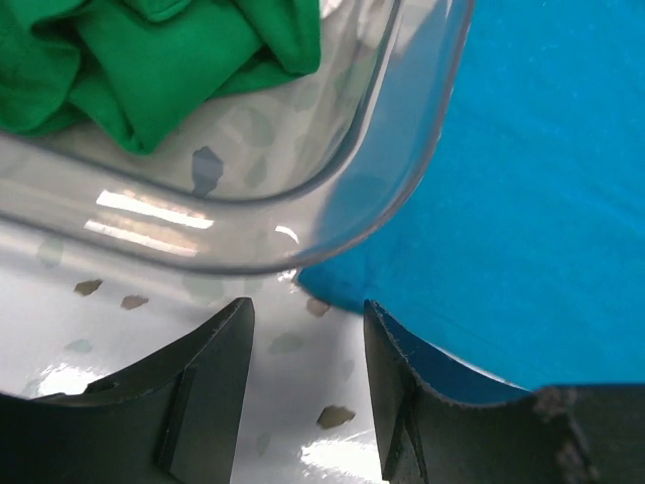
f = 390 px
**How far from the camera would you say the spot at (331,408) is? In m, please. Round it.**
0.15 metres.

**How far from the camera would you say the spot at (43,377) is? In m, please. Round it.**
0.13 metres.

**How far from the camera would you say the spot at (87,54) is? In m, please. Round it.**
0.12 metres.

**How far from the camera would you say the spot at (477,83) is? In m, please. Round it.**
0.19 metres.

